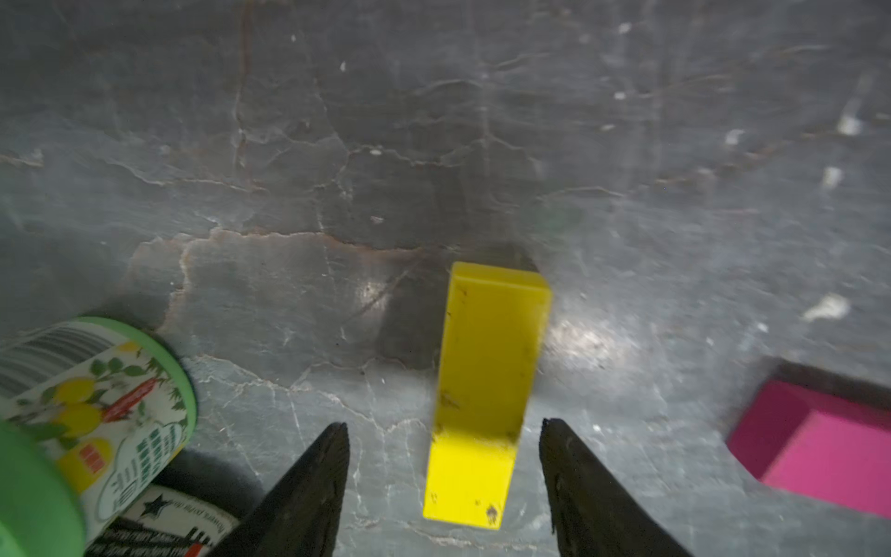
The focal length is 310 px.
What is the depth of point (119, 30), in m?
0.089
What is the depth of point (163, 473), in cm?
13.4
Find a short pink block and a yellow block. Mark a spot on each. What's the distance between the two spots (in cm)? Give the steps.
Short pink block: at (812, 442), depth ~ 9.6 cm
Yellow block: at (499, 300), depth ~ 8.6 cm
Difference in the image plane ~ 10.7 cm
Depth difference = 9.6 - 8.6 = 1.0 cm
Distance = sqrt(difference in the image plane**2 + depth difference**2) = sqrt(10.7**2 + 1.0**2) = 10.7 cm
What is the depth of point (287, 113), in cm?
9.2
